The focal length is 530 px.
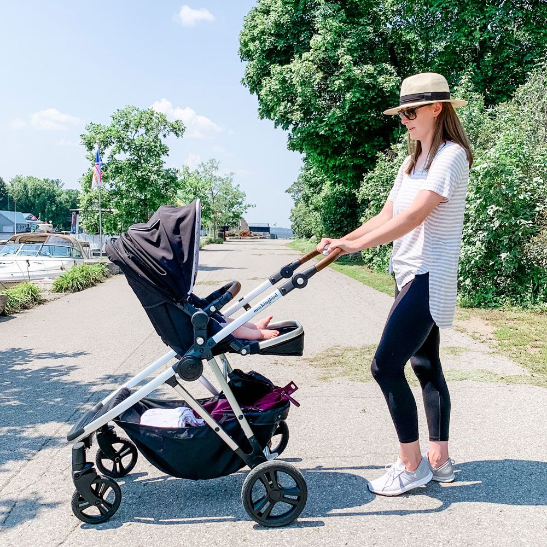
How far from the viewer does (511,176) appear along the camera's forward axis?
9.09 m

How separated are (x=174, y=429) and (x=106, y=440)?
1.86 ft

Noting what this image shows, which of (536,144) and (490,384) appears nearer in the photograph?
(490,384)

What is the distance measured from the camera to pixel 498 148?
927 centimetres

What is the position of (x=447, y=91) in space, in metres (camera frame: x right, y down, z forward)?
(0.96, -1.00, 2.92)

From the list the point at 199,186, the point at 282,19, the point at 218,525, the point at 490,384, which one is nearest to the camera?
the point at 218,525

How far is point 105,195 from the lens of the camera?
20578mm

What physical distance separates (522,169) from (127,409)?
28.5 ft

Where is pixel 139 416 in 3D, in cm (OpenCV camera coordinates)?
(-79, 84, 311)

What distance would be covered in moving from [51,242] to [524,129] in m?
13.5

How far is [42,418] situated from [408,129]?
3688 mm

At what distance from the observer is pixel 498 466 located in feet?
11.4

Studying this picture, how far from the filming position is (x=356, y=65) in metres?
19.4

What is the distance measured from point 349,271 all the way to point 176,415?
1620 centimetres

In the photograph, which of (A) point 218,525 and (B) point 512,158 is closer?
(A) point 218,525

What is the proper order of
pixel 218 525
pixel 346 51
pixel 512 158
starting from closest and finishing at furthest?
1. pixel 218 525
2. pixel 512 158
3. pixel 346 51

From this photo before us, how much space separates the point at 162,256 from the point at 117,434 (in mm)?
1868

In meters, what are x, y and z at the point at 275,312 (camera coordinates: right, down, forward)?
(0.04, 0.74, 9.96)

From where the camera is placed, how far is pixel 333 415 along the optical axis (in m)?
4.43

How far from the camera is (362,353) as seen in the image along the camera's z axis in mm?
6703

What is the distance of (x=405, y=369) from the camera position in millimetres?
5762

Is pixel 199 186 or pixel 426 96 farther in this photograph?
pixel 199 186

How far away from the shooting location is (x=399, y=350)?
115 inches
